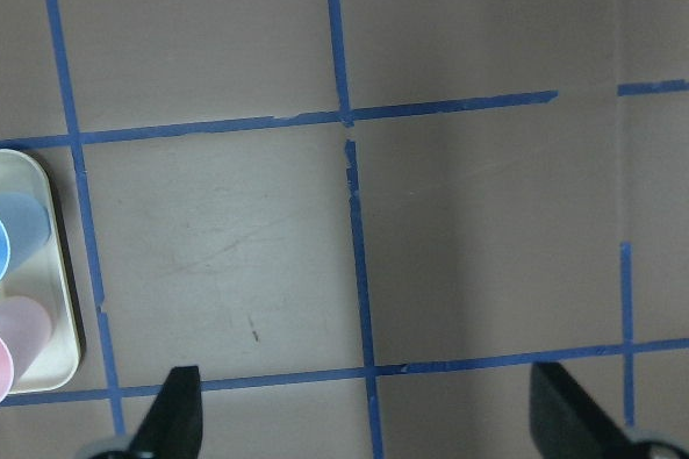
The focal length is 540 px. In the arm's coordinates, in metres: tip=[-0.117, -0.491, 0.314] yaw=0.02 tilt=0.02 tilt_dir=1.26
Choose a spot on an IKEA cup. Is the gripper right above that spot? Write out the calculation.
IKEA cup: at (6, 217)
Going straight down, the gripper lands at: (334, 212)
Offset right in the image ≈ -0.254 m
Offset up in the image ≈ 0.012 m
Image right, in the arm's axes = (cos(yaw), sin(yaw)) = (cos(0.02), sin(0.02)) = (1.000, 0.020)
Image up, in the arm's axes = (-sin(yaw), cos(yaw)) = (-0.020, 1.000)
Move = offset right * image right + offset up * image up = -0.254 * (1.000, 0.020) + 0.012 * (-0.020, 1.000) = (-0.254, 0.007) m
New position = tip + move = (-0.117, -0.491) + (-0.254, 0.007) = (-0.371, -0.484) m
Length of the move = sqrt((-0.254)^2 + 0.007^2) = 0.254 m
Lined up (within 0.02 m)? 0.254 >= 0.02, so no
